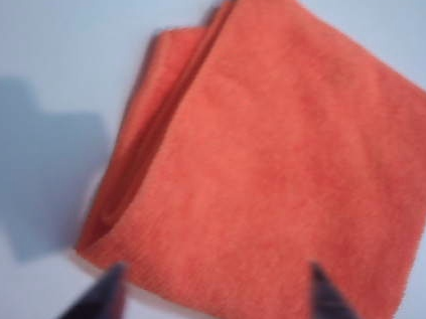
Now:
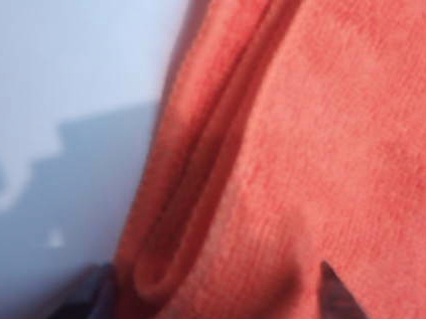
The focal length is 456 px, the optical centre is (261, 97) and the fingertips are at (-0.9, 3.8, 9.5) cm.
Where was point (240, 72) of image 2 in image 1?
[166, 105]
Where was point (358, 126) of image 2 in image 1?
[238, 138]
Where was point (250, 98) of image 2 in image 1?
[170, 117]
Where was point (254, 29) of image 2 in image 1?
[175, 82]
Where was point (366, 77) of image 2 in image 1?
[243, 110]
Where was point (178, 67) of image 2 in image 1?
[132, 102]
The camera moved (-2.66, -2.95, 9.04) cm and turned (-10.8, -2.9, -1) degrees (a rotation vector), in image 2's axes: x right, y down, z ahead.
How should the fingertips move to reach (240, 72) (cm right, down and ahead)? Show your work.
Match in image 1: (166, 105)
Lens distortion: small
Without the rotation = (166, 105) rotated by (10.8, 2.9, 1) degrees = (189, 17)
Parallax in y = 17 − 72 = -55 px
Pixels from centre = 17 − 97 = -80 px
Depth = (focal length × move down − pixels from centre × move ahead) / parallax = (456 × (-2.95) − (-80) × 9.04) / (-55) = (-1345.2 − (-723.2)) / (-55) = -622 / (-55) = 11.3 cm
Right of the camera = (x − centre x) × depth / focal length = (240 − 261) × 11.3 / 456 = -0.5 cm
Down from the camera = (y − centre y) × depth / focal length = (72 − 97) × 11.3 / 456 = -0.6 cm
From the fingertips = (right, down, depth) − fingertips = (-0.5, -0.6, 11.3) − (-0.9, 3.8, 9.5) = (0.4, -4.4, 1.8) cm
Is that point where the fingertips would close? no
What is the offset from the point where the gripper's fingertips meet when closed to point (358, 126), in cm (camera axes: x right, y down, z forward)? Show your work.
Match in image 1: (238, 138)
Lens distortion: small
Without the rotation = (238, 138) rotated by (10.8, 2.9, 1) degrees = (261, 52)
Parallax in x = 261 − 358 = -97 px
Pixels from centre = 261 − 261 = 0 px
Depth = (focal length × move right − pixels from centre × move ahead) / parallax = (456 × (-2.66) − 0 × 9.04) / (-97) = (-1212.96 − 0) / (-97) = -1212.96 / (-97) = 12.5 cm
Right of the camera = (x − centre x) × depth / focal length = (358 − 261) × 12.5 / 456 = 2.7 cm
Down from the camera = (y − centre y) × depth / focal length = (126 − 97) × 12.5 / 456 = 0.8 cm
From the fingertips = (right, down, depth) − fingertips = (2.7, 0.8, 12.5) − (-0.9, 3.8, 9.5) = (3.6, -3.0, 3.0) cm
Is that point where the fingertips would close? no
